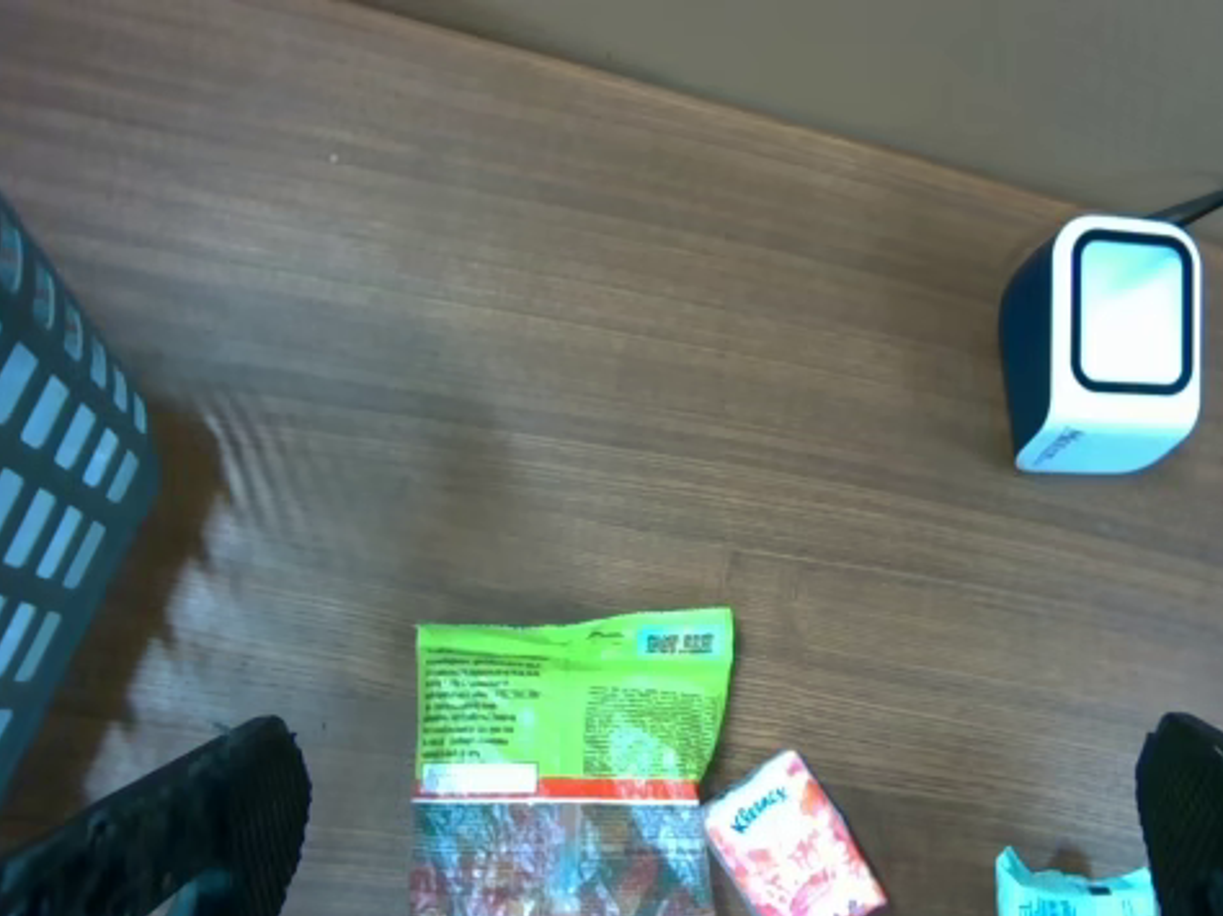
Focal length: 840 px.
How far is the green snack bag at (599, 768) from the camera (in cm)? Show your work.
Actual span ≈ 12.1 cm
Endpoints: (416, 768), (703, 768)
Span in the image = 703 − 416 = 287 px
Distance = focal length × actual span / span in the image = 840 × 12.1 / 287 = 35.4 cm
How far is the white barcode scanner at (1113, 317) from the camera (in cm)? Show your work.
Actual span ≈ 10.4 cm
Endpoints: (1008, 288), (1202, 343)
Span in the image = √((1202 − 1008)² + (343 − 288)²) = 202 px
Distance = focal length × actual span / span in the image = 840 × 10.4 / 202 = 43.2 cm
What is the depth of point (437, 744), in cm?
35.3
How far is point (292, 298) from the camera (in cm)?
43.2
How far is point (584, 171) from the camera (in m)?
0.491
